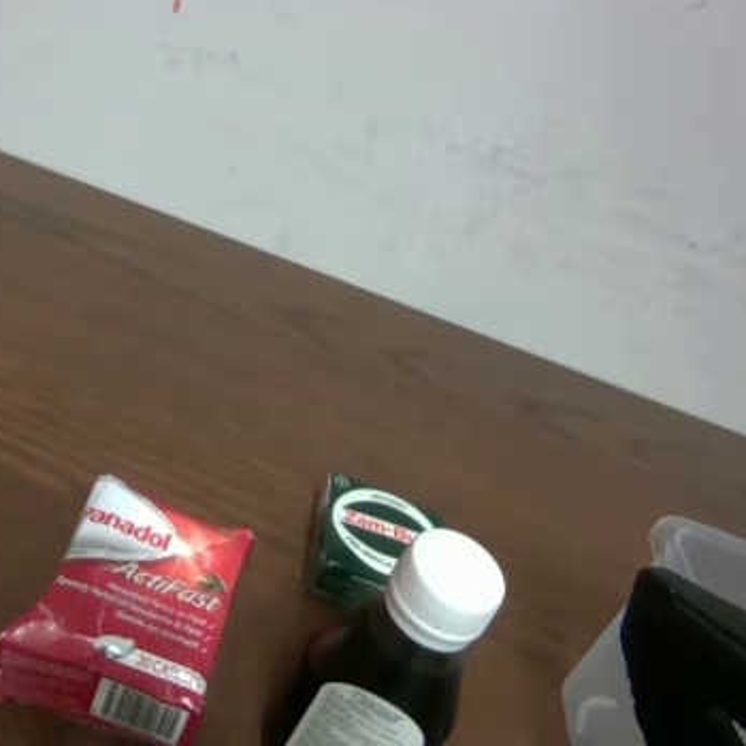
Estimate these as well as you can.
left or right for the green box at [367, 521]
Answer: right
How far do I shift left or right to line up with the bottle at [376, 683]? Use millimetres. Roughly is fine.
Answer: right 29
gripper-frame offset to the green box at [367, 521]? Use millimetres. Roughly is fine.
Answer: right 43, then down 143, then forward 196
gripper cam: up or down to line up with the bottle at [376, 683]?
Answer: down
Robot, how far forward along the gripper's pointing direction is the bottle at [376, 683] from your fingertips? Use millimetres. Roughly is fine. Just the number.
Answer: 72
